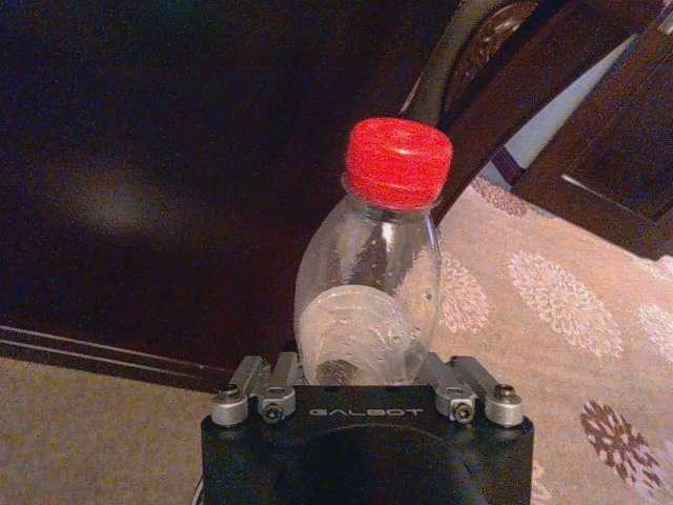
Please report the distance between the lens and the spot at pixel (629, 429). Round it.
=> About 1.2 m.
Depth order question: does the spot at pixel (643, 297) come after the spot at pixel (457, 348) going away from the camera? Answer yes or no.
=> Yes.
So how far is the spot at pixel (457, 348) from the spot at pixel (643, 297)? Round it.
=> Best guess: 1.3 m.
